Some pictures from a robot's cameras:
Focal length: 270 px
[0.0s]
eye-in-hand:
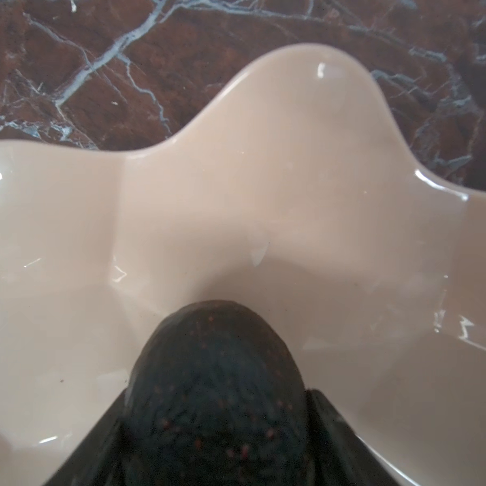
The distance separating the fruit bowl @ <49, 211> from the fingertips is 8.0 centimetres.
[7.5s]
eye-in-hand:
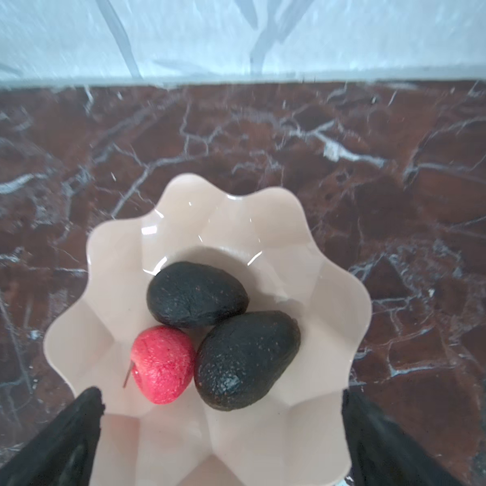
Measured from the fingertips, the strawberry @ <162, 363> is 13.0 centimetres away.
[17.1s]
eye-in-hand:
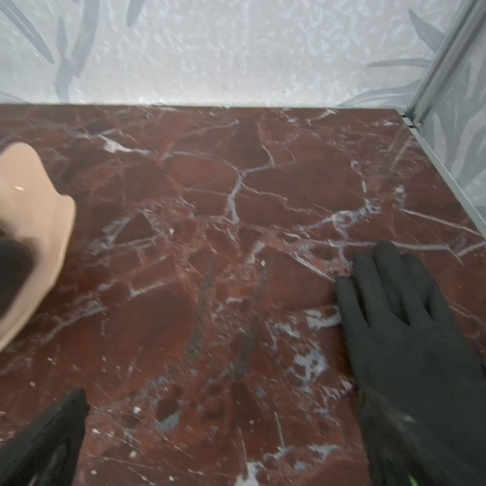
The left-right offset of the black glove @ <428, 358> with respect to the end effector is 16.1 centimetres right.
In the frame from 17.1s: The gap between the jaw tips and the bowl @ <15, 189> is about 28.6 centimetres.
